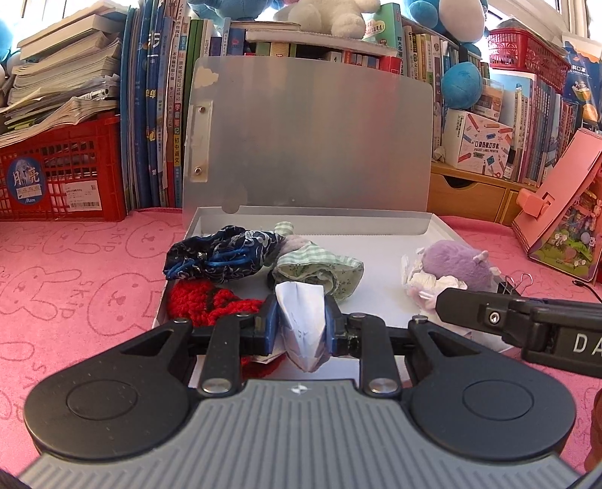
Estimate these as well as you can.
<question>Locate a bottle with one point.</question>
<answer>not in frame</answer>
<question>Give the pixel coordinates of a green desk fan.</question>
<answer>not found</answer>
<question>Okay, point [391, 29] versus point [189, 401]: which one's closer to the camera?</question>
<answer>point [189, 401]</answer>
